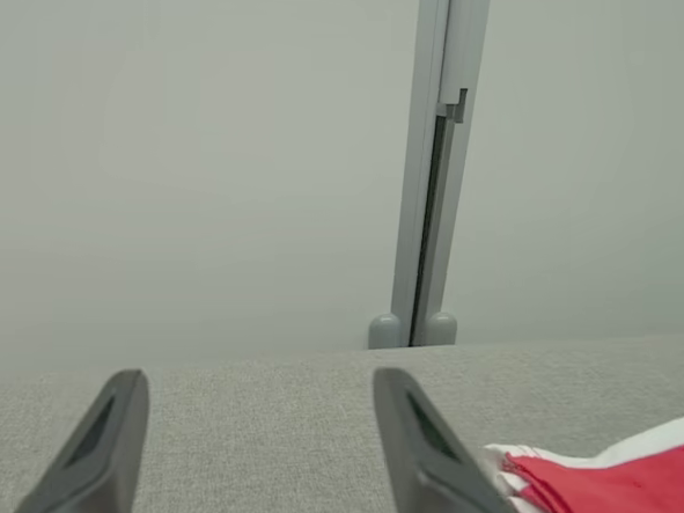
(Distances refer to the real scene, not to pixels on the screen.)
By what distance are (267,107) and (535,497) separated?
20.45 inches

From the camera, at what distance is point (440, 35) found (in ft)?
2.105

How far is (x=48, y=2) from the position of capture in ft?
1.816

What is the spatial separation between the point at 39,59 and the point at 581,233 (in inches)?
25.45

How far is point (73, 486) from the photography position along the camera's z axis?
0.218 ft

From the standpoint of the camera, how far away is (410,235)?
0.716 metres

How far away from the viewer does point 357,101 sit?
64.6 centimetres

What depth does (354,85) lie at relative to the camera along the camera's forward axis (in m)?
0.640

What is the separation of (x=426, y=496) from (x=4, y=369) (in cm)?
74.8

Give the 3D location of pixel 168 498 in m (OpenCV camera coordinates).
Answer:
(-0.079, 0.110, 0.238)

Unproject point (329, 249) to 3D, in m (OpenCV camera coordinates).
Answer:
(-0.017, -0.007, 0.699)

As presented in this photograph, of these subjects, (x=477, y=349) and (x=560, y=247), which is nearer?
(x=477, y=349)

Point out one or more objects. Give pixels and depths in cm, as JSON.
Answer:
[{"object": "upright post", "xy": [436, 124], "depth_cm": 68.7}]

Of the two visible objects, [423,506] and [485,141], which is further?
[485,141]

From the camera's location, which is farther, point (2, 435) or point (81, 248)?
point (81, 248)

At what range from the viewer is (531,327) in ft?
2.577

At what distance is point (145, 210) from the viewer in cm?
63.9

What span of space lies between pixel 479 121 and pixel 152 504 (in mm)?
562
